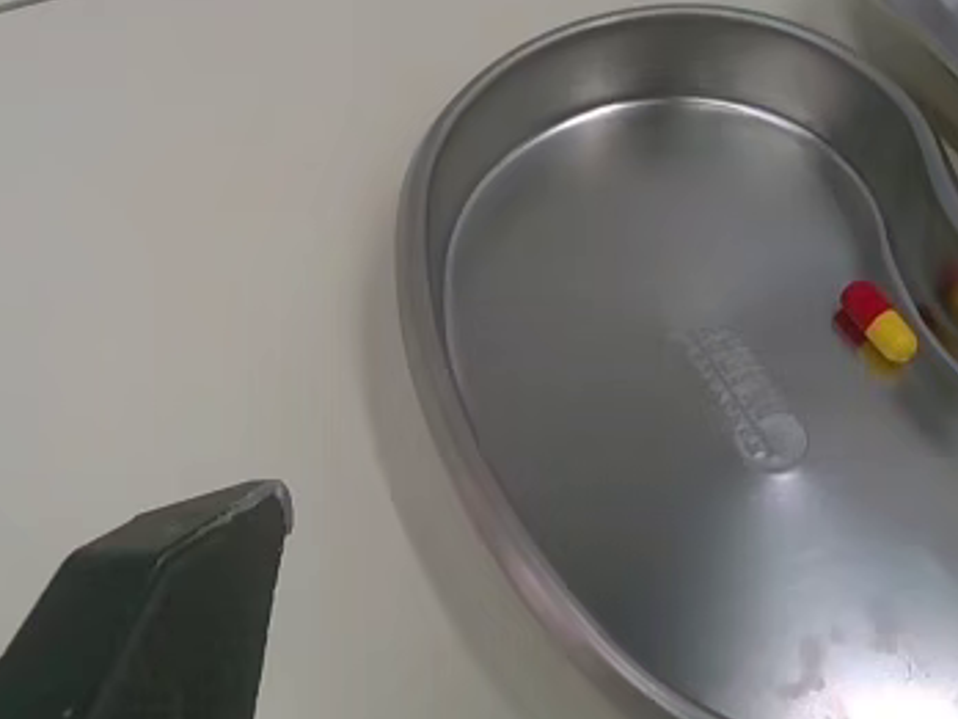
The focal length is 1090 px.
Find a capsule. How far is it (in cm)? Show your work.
Position in the image: (871, 309)
Endpoints: (848, 286), (909, 356)
Apparent span = sqrt((909 - 848)^2 + (356 - 286)^2) = 93 px
True span ≈ 1.9 cm
Distance = focal length * true span / apparent span = 1090 * 1.9 / 93 = 22.3 cm
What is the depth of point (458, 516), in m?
0.192
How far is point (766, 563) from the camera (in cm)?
18.9
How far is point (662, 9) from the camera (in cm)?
23.9
